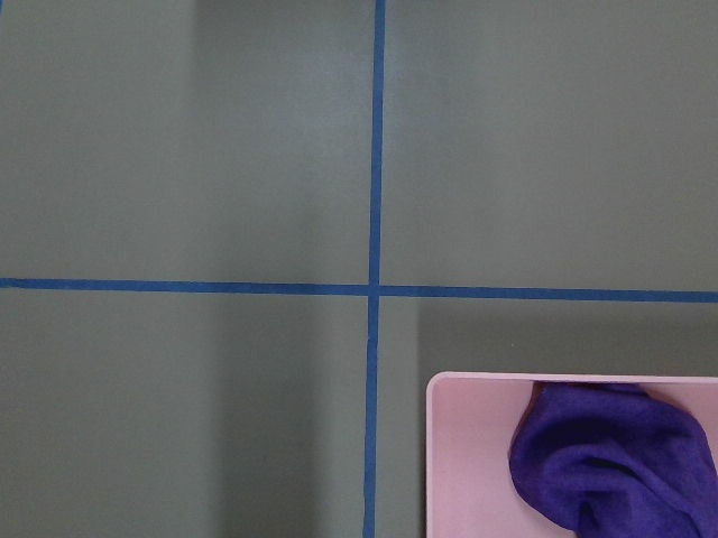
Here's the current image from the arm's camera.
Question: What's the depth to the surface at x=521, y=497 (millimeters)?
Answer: 440 mm

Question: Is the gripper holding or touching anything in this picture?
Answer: No gripper is visible in the picture, so nothing can be seen being held or touched.

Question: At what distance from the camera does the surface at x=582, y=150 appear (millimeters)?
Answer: 498 mm

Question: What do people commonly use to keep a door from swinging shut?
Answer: A doorstop.

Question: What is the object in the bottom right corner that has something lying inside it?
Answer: It is a pink bin or tray with raised sides.

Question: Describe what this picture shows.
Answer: A grey surface is divided by crossing blue lines, with a pink container holding a crumpled purple cloth at the lower right.

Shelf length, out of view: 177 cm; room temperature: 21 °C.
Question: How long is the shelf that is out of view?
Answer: The shelf is 177 cm long.

